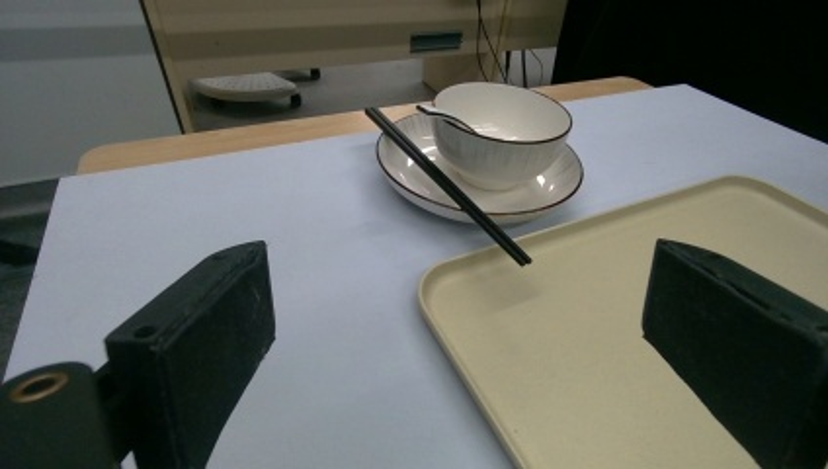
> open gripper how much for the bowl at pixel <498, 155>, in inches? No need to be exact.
4in
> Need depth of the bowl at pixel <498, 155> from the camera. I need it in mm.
316mm
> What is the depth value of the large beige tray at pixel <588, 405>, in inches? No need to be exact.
9in
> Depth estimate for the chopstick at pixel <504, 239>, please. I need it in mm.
277mm
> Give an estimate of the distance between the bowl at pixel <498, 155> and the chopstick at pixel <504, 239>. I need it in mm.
74mm
